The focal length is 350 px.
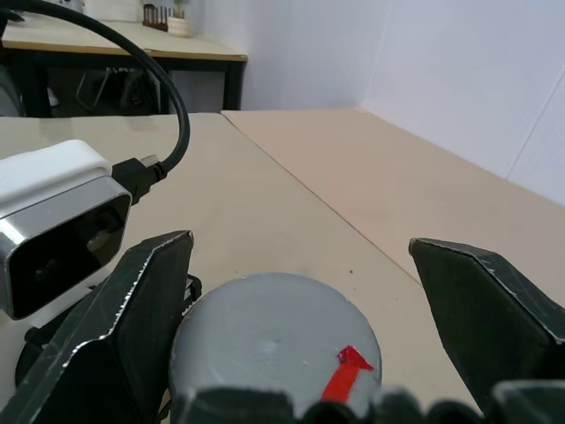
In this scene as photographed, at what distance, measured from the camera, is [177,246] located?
0.089 meters

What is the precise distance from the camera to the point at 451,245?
0.280ft

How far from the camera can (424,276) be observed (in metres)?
0.095

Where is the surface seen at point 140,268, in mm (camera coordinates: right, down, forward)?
(-27, 11, 70)

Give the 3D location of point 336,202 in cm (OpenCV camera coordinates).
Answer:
(7.7, -1.3, 45.5)

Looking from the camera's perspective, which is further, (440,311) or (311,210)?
(311,210)

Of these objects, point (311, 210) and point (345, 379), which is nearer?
point (345, 379)

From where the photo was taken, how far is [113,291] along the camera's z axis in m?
0.064

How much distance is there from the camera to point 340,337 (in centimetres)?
7.8

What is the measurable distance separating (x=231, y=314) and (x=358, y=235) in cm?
34.0

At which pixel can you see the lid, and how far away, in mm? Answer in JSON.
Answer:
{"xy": [274, 341], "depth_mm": 70}

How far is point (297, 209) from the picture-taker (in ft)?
1.401

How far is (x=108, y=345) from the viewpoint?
56mm

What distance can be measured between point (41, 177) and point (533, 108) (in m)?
0.697

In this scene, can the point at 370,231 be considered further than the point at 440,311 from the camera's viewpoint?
Yes

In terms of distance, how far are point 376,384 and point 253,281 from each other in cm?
3.4

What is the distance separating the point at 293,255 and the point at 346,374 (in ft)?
0.905

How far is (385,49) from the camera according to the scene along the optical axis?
2.543 feet
